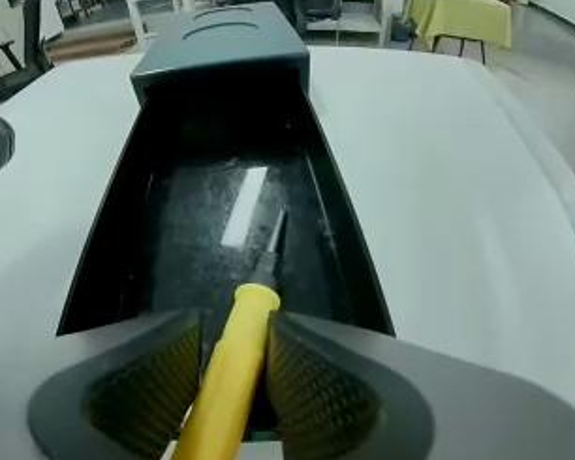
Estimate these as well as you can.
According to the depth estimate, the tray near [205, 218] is 18.8cm from the camera.
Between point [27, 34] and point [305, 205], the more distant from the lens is point [27, 34].
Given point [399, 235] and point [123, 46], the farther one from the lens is point [123, 46].
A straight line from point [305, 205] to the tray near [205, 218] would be 6.9cm long.
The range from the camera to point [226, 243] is 17.8cm.
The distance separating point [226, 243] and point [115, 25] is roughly 465.7cm.
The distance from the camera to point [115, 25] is 292.3cm.
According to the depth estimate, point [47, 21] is 261.8cm from the camera.
